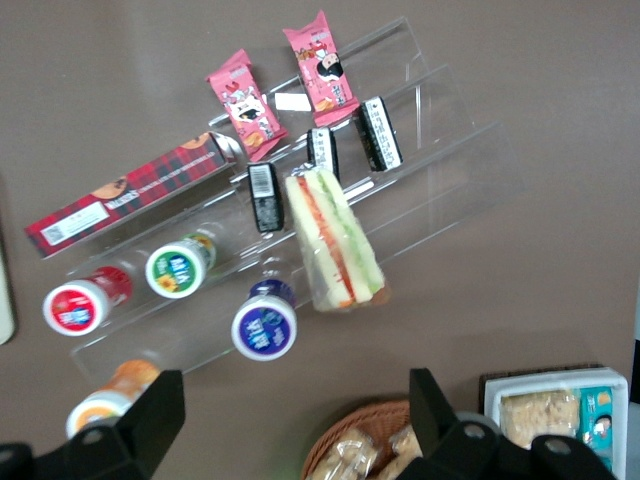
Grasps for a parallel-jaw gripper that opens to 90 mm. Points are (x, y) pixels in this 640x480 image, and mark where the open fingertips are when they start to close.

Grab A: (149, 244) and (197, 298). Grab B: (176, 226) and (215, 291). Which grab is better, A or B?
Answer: A

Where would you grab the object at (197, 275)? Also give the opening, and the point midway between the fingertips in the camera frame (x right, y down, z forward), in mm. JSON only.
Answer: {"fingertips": [[158, 237], [208, 289]], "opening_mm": 76, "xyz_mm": [-150, 25, 410]}

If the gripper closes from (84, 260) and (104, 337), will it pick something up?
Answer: Yes

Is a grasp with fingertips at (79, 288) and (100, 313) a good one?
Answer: No

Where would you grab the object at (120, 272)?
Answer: [[69, 271], [109, 330]]

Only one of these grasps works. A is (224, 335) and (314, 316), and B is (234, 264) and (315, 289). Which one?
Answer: A

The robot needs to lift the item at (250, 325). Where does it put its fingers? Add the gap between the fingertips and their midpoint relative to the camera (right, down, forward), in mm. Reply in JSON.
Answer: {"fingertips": [[225, 310], [307, 326]], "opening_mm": 77, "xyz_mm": [-54, 73, 360]}

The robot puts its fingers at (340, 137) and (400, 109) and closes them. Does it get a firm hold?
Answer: Yes

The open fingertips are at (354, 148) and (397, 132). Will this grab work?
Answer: Yes

